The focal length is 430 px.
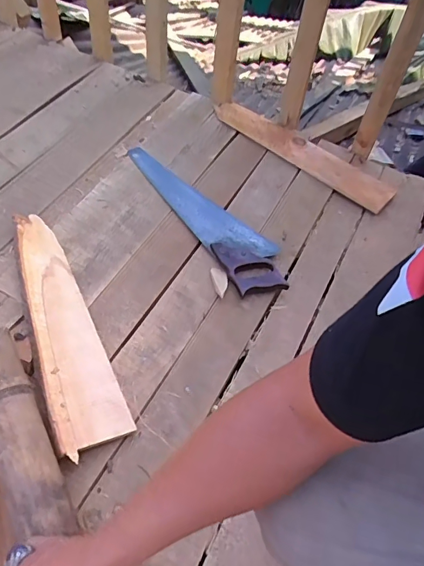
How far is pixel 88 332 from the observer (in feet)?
2.38

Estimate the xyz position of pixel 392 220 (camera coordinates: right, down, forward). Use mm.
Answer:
(393, -137, 934)

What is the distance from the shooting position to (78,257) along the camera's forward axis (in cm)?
82.8

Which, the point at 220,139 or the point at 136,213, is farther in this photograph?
the point at 220,139

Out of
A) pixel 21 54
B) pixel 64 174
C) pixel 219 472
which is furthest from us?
pixel 21 54

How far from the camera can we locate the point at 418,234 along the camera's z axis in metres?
0.92

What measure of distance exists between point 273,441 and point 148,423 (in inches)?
14.56

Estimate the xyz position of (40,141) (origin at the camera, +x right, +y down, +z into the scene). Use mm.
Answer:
(-420, -345, 1021)

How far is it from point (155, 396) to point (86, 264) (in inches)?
11.77

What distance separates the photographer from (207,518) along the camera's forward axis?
35.3 cm

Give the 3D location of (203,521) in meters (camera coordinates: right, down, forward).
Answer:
(-0.007, 0.195, 0.353)

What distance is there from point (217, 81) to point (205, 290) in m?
0.72

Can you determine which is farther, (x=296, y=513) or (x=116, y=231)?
(x=116, y=231)

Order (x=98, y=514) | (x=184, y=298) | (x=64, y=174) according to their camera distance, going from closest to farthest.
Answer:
(x=98, y=514) < (x=184, y=298) < (x=64, y=174)

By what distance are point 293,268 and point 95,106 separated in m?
0.70

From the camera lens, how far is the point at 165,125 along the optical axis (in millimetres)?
1067

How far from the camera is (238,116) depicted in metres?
1.09

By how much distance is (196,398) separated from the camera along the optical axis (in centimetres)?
69.1

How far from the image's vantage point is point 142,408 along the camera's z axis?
66.4 cm

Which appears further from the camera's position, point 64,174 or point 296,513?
point 64,174

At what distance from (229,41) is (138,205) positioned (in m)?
0.51

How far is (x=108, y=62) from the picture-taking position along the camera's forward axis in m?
1.23

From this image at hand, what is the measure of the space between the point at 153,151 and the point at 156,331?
507 mm
